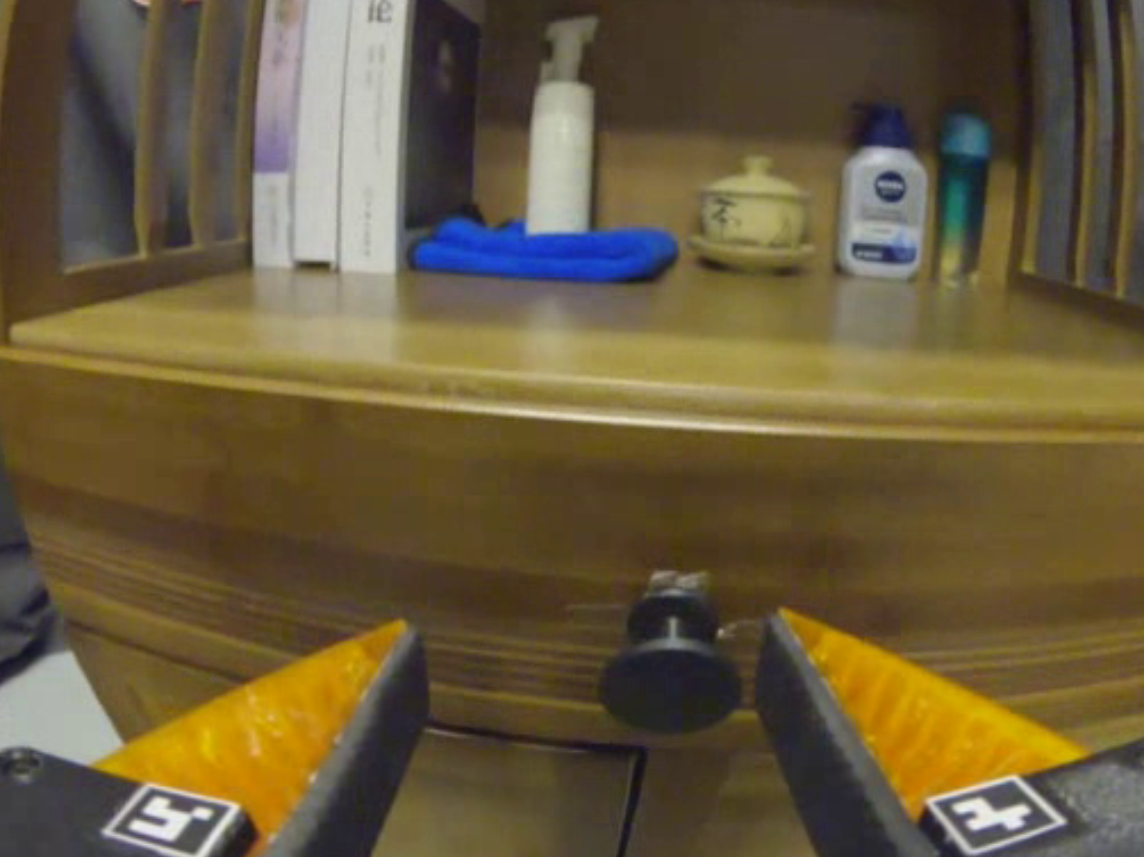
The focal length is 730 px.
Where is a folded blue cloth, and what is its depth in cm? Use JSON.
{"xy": [546, 251], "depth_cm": 41.3}
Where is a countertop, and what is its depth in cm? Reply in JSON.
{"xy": [667, 351], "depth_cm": 24.5}
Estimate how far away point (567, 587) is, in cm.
21.0
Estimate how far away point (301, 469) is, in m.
0.21
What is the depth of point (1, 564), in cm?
77.7
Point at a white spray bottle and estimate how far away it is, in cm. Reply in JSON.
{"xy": [565, 128], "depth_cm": 48.1}
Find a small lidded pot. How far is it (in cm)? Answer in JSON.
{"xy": [756, 210], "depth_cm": 45.7}
